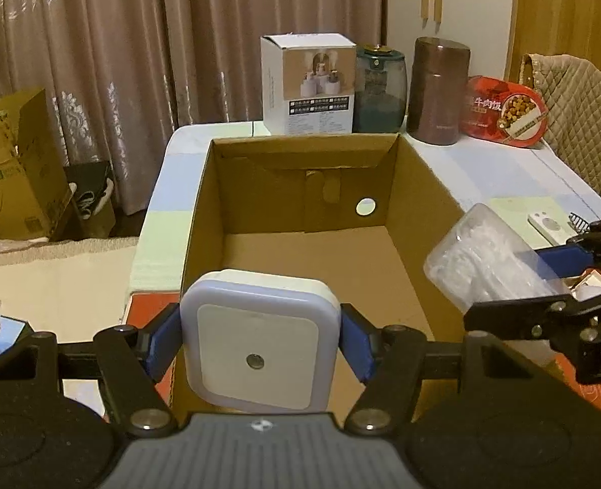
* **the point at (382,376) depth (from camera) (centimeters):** 7.9
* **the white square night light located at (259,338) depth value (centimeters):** 12.8
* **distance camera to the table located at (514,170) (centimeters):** 61.7
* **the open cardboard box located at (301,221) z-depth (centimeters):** 46.0
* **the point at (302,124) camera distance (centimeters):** 61.9
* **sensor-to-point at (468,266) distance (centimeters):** 16.8
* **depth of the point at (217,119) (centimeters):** 148.7
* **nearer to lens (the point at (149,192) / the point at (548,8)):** point at (548,8)
